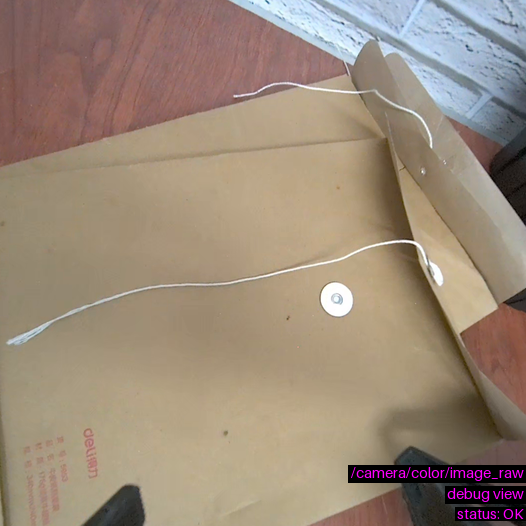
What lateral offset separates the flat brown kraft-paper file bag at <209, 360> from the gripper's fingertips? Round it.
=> Left 5 cm
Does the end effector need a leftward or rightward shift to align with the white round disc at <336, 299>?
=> Right
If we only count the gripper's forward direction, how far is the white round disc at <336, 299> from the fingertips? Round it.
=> Roughly 17 cm
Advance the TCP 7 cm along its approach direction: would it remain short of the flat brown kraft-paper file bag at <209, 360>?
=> Yes
